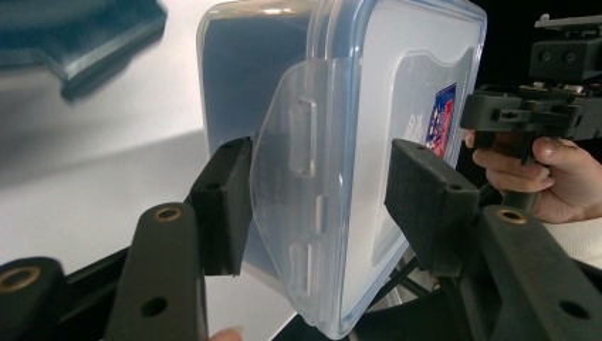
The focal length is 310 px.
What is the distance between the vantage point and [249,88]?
0.364ft

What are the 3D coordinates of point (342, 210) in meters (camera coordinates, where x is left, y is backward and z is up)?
(-0.014, -0.101, -0.013)

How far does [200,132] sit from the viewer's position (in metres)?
0.20

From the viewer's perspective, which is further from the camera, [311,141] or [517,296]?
[311,141]

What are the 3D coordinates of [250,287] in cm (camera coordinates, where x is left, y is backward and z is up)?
(3.2, -19.4, -7.4)

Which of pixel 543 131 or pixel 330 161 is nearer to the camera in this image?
pixel 330 161

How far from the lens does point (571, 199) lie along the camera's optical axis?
0.27 metres

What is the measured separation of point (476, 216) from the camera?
0.07 metres

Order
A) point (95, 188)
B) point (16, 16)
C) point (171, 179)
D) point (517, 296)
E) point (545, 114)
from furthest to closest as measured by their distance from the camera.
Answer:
point (545, 114), point (171, 179), point (95, 188), point (16, 16), point (517, 296)

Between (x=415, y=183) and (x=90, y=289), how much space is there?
0.09m

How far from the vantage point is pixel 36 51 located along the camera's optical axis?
0.281 ft

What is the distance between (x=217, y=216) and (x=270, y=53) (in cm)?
5.6

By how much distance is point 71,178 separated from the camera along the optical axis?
139mm

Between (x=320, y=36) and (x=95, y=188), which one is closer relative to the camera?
(x=320, y=36)

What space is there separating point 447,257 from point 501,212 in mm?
19

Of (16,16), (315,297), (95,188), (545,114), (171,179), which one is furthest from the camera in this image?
(545,114)

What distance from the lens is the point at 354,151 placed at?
9.8cm

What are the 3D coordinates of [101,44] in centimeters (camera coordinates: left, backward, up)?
(6.5, -10.0, 4.1)

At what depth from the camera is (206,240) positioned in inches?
3.11

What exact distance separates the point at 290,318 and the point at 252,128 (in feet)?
0.49

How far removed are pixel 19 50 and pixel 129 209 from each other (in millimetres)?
89

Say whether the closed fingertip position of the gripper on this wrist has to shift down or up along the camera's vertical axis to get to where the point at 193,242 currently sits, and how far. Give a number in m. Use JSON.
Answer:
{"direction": "down", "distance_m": 0.019}

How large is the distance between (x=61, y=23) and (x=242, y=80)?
56mm

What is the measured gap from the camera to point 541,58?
0.26m

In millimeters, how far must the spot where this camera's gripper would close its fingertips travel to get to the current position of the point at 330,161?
12

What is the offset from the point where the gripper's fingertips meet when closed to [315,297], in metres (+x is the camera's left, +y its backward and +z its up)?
(-0.001, -0.015, -0.055)

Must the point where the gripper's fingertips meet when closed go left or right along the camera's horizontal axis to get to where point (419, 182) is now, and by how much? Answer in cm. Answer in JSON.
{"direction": "right", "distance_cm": 2.9}
